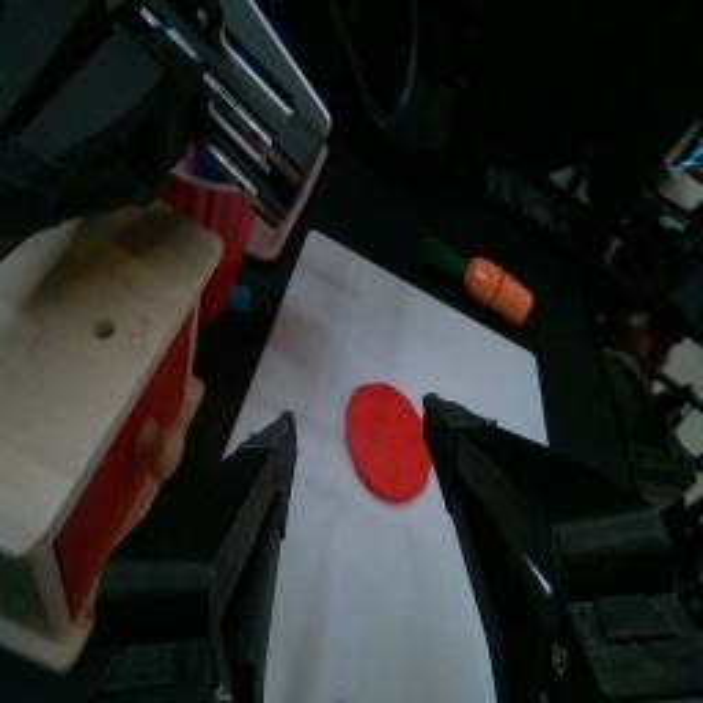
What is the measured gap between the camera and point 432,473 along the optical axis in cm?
32.3

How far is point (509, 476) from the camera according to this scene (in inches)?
3.52

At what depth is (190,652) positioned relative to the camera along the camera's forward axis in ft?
0.23

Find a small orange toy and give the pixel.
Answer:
[495, 284]

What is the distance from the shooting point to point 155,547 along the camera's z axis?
7.5 cm

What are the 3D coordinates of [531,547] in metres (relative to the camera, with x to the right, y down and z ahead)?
(0.034, 0.028, 0.081)

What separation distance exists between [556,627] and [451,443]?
4.8cm

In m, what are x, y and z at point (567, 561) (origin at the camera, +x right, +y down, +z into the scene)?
(0.036, 0.026, 0.071)

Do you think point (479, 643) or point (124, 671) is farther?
point (479, 643)

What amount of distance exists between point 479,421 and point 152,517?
8.4 centimetres

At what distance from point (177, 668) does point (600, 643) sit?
0.219 ft

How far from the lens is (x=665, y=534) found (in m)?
0.07

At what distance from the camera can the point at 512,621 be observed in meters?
0.10

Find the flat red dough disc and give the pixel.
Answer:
(388,443)

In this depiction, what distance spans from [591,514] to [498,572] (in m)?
0.04

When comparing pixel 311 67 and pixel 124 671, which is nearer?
pixel 124 671

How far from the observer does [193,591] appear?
69mm

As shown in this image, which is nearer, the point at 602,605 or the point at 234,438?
the point at 602,605

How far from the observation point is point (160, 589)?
7.0 centimetres

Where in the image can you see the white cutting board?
(446,602)
